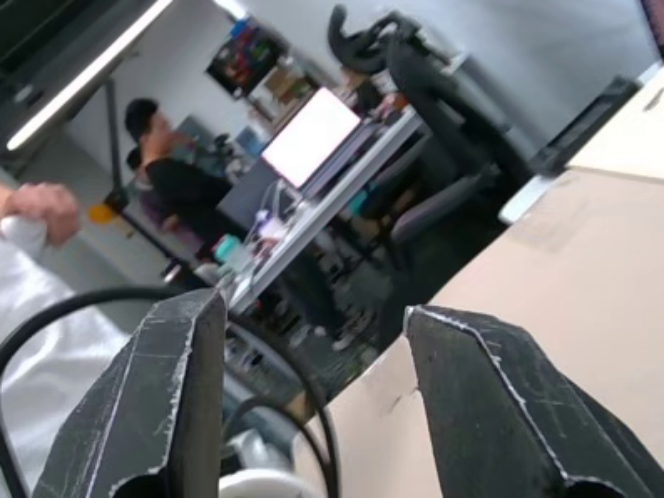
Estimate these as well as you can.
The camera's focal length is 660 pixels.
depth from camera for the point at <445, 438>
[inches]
3.5
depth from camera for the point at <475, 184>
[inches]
51.7
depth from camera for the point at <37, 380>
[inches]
25.7
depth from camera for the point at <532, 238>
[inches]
23.9
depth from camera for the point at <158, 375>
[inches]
2.7
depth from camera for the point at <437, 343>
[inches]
3.6
